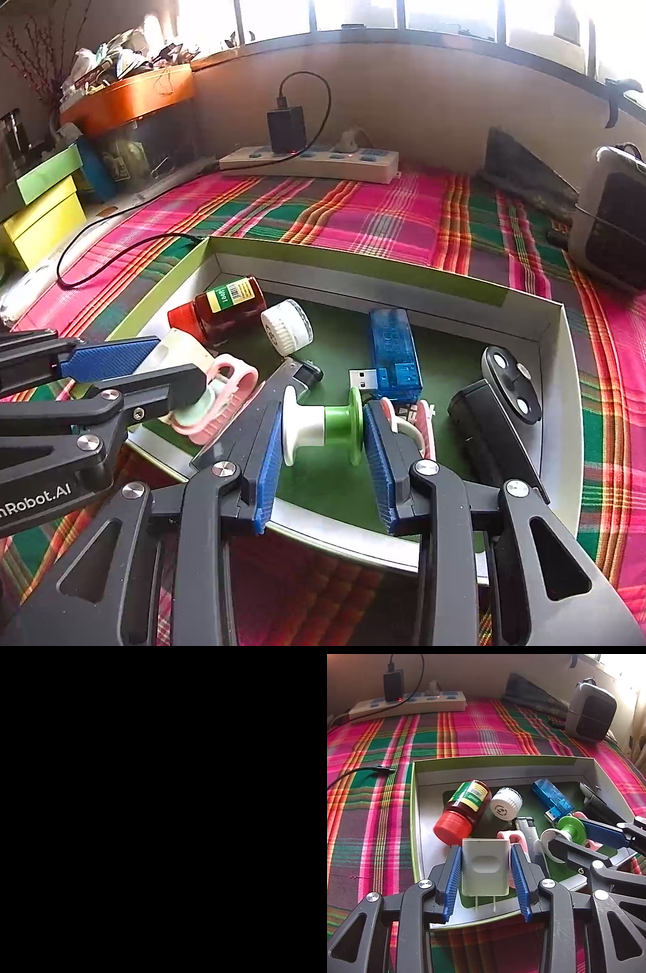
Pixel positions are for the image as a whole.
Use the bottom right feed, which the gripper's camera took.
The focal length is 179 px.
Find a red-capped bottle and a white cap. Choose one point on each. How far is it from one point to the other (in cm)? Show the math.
Red-capped bottle: at (464, 811), depth ≈ 13.7 cm
White cap: at (505, 804), depth ≈ 15.7 cm
Offset in the image plane ≈ 3.5 cm
Depth offset = 15.7 − 13.7 = 2.0 cm
Straight-line distance = √(offset in the image plane² + depth offset²) = √(3.5² + 2.0²) = 4.0 cm
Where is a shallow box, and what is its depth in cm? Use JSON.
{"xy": [500, 761], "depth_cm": 18.8}
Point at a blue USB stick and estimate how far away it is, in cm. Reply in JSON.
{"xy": [552, 799], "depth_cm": 18.2}
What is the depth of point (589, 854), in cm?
10.7
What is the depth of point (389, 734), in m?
0.249
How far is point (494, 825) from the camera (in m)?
0.168
